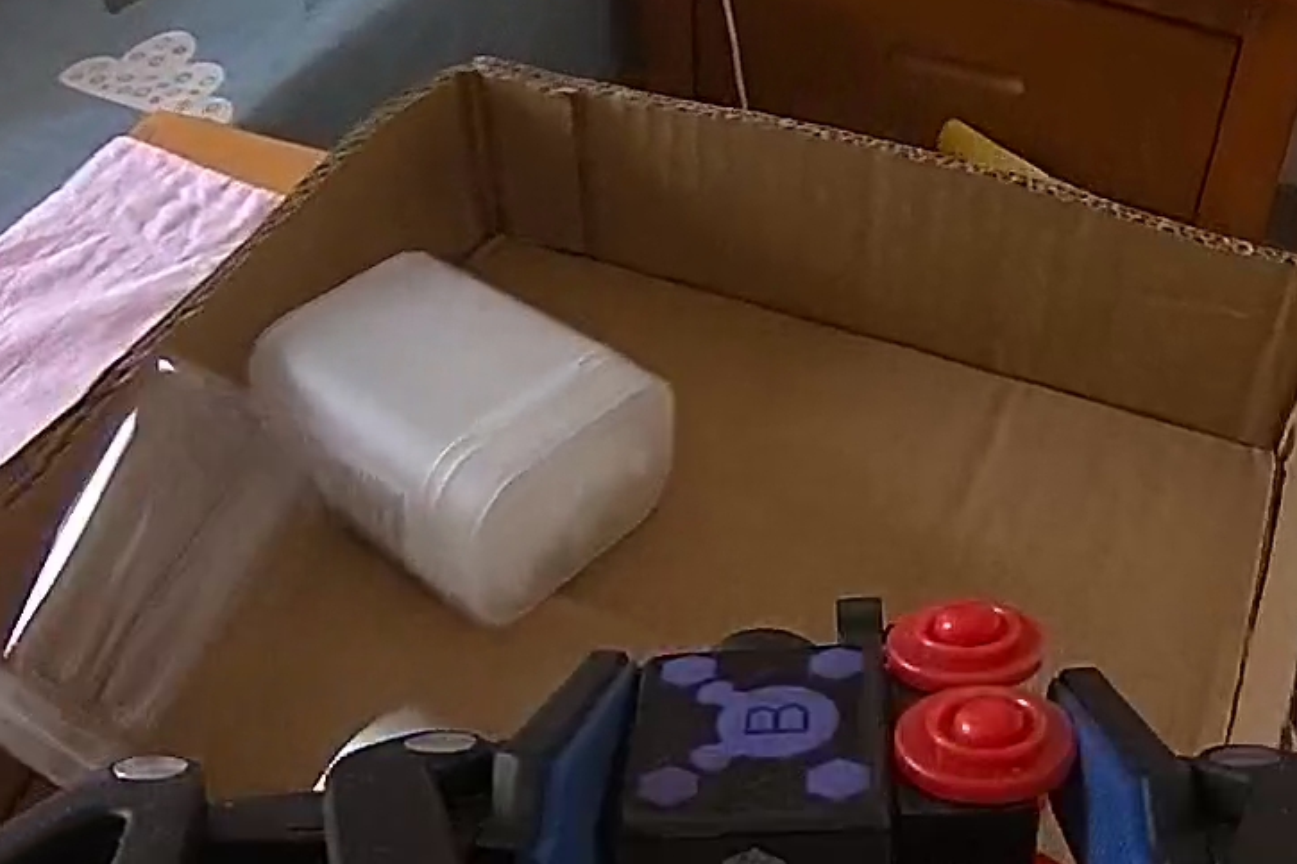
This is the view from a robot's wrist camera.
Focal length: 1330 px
When the cardboard box @ [936, 376] is moved to the white plastic container @ [467, 433], does it go right or left in the photo?
(A) left (B) right

(A) left

Does the white plastic container @ [467, 433] span more than 3 cm in width?
(A) Yes (B) No

(A) Yes

